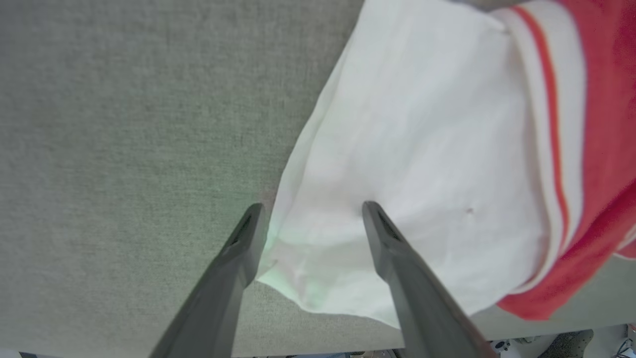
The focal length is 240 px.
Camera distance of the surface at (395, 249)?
0.080 m
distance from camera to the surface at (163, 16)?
0.085 m
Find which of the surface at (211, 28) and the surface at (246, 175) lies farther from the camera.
the surface at (246, 175)
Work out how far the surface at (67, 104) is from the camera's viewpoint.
0.094 m
